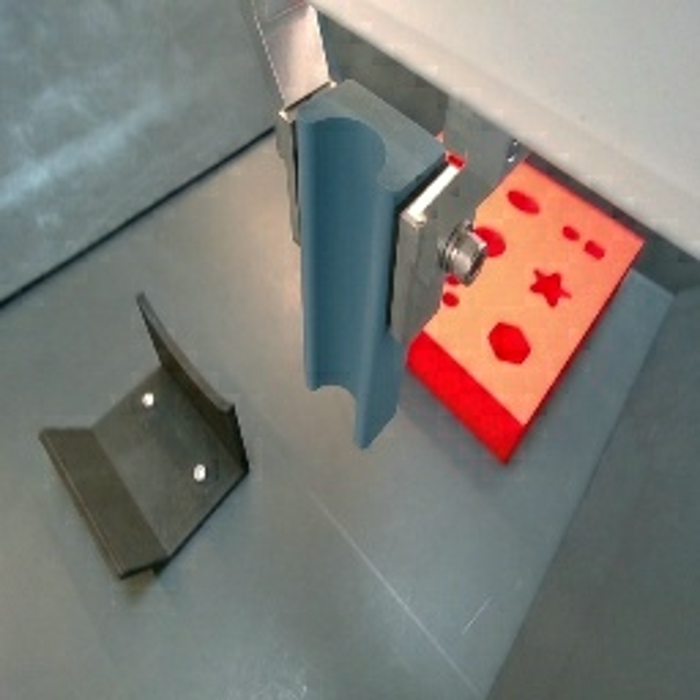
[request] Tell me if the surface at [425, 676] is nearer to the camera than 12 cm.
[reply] no
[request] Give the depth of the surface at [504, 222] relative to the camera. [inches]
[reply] 16.9 in
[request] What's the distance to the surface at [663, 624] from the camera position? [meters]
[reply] 0.241 m
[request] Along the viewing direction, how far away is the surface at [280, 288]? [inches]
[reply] 17.7 in
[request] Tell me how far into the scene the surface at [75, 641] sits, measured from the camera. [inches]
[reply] 11.4 in
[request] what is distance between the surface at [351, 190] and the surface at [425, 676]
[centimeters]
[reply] 25.8 cm
